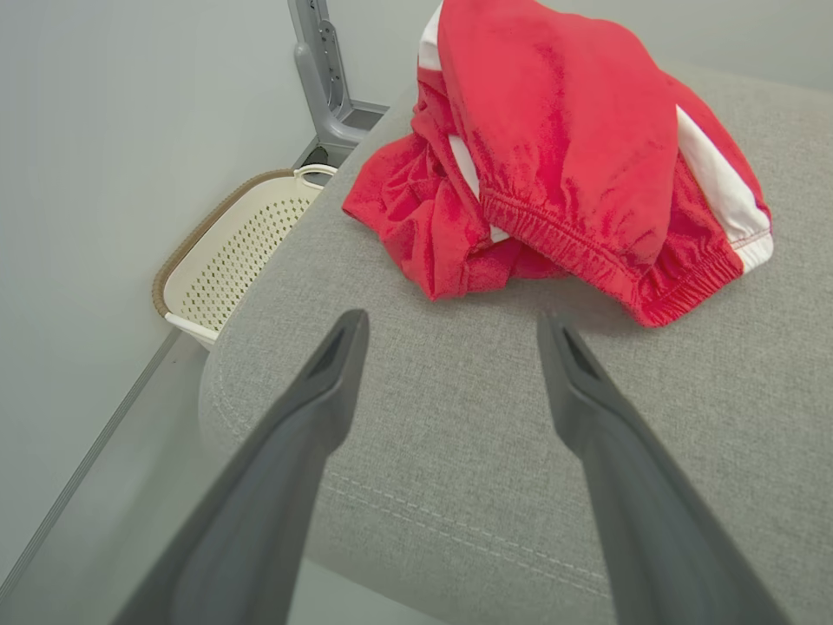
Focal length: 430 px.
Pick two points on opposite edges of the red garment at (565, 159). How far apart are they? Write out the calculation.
Actual size ≈ 21.6 cm
Edges: (402, 139), (757, 183)
Size in pixels = √((757 − 402)² + (183 − 139)²) = 358 px
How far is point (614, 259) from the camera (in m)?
0.198
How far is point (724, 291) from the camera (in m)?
0.247
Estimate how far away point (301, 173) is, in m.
0.686
